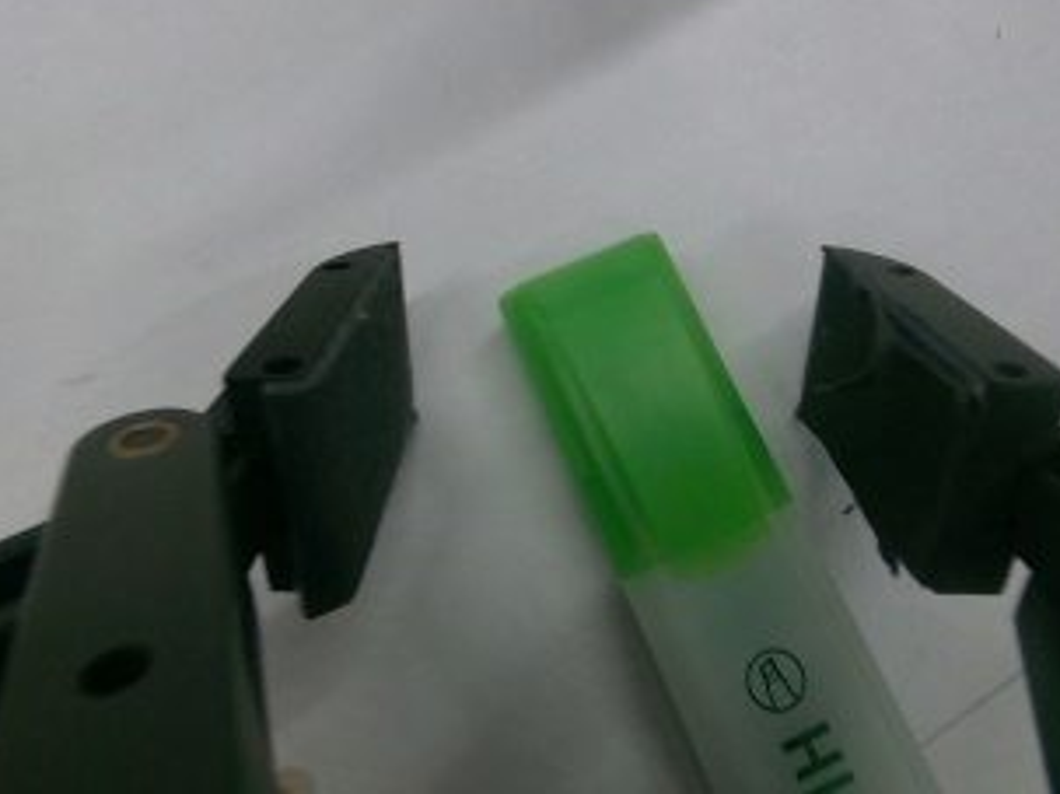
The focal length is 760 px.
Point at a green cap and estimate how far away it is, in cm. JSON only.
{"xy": [655, 428], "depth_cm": 9.3}
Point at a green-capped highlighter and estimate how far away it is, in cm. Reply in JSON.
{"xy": [792, 725], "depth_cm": 8.7}
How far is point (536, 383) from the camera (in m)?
0.100
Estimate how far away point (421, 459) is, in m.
0.106
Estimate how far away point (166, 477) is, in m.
0.063
